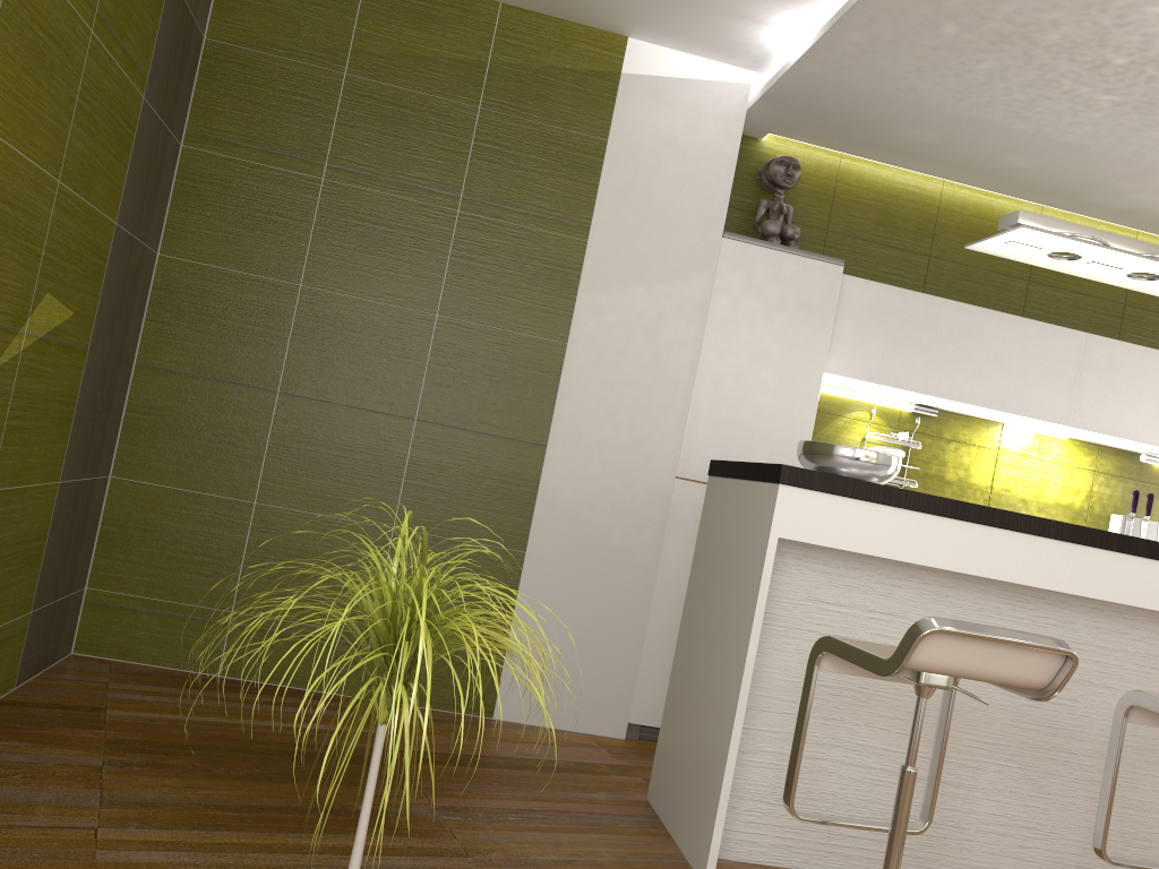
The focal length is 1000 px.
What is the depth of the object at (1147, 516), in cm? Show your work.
Edges: (1149, 493), (1143, 538)
Physical span ~ 21.5 cm
Span in pixels = sqrt((1149 - 1143)**2 + (538 - 493)**2) = 45 px
Distance from the camera = focal length * physical span / span in pixels = 1000 * 21.5 / 45 = 477.8 cm
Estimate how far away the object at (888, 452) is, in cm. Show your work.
Edges: (871, 446), (904, 458)
Physical span ~ 15.9 cm
Span in pixels = sqrt((904 - 871)**2 + (458 - 446)**2) = 35 px
Distance from the camera = focal length * physical span / span in pixels = 1000 * 15.9 / 35 = 454.3 cm
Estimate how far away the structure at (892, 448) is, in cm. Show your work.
Edges: (911, 411), (911, 489)
Physical span ~ 35.7 cm
Span in pixels = 489 - 411 = 78 px
Distance from the camera = focal length * physical span / span in pixels = 1000 * 35.7 / 78 = 457.7 cm
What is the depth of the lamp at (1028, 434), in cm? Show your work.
Edges: (1001, 431), (1068, 437)
Physical span ~ 32.2 cm
Span in pixels = sqrt((1068 - 1001)**2 + (437 - 431)**2) = 67 px
Distance from the camera = focal length * physical span / span in pixels = 1000 * 32.2 / 67 = 480.6 cm
